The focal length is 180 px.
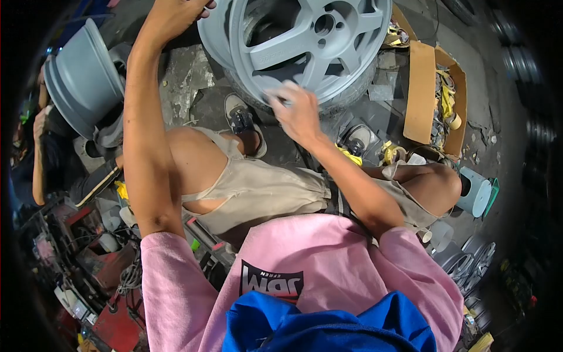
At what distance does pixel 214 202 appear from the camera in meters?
0.28

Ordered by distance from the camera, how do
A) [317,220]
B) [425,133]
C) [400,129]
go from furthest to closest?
[400,129] > [425,133] > [317,220]

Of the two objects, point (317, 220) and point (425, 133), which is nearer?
point (317, 220)

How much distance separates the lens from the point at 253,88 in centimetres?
30.6

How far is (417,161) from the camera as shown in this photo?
636 mm

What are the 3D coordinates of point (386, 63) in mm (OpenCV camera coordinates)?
(443, -534, 575)

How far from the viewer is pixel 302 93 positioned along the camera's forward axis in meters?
0.29

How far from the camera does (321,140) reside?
0.32m

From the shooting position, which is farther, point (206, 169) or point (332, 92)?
point (332, 92)

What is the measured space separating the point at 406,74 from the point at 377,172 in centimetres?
53.9

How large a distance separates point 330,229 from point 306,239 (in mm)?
59

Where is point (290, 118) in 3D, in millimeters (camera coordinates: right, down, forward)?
(8, -114, 304)

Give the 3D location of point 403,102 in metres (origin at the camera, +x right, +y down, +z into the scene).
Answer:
(0.519, -0.359, 0.614)

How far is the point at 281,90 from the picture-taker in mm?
310

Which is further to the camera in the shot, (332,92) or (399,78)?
(399,78)

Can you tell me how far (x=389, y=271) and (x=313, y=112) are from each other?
11.47 inches

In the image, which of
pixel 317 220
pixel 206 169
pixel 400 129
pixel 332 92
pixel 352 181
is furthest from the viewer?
pixel 400 129

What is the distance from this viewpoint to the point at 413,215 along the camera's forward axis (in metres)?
0.34

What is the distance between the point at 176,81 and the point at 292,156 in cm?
63.6

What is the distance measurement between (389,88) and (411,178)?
465mm

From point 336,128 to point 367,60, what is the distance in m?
0.30

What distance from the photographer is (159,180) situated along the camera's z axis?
18.0cm

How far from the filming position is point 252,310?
5.96 inches
